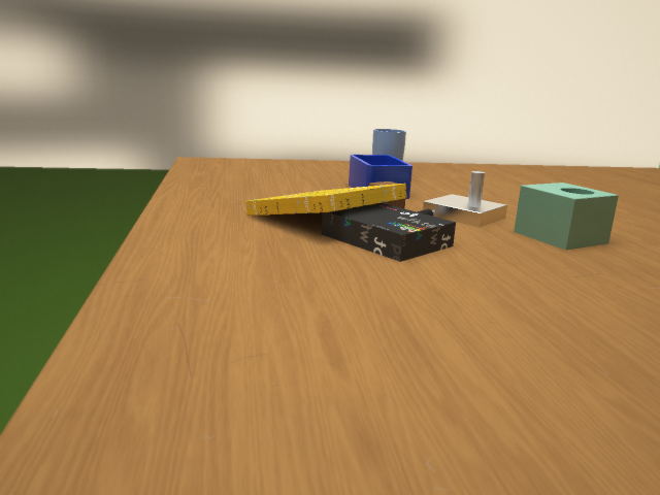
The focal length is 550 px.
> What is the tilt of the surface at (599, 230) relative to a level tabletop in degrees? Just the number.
90
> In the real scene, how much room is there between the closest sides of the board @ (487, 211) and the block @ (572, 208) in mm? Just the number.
31
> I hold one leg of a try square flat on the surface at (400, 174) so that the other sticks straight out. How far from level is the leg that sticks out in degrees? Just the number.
0
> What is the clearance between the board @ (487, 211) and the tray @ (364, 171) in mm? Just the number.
54
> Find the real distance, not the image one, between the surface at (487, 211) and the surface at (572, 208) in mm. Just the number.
94
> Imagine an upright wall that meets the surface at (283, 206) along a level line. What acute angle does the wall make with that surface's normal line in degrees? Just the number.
90
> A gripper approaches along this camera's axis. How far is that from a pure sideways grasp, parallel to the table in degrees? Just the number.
17
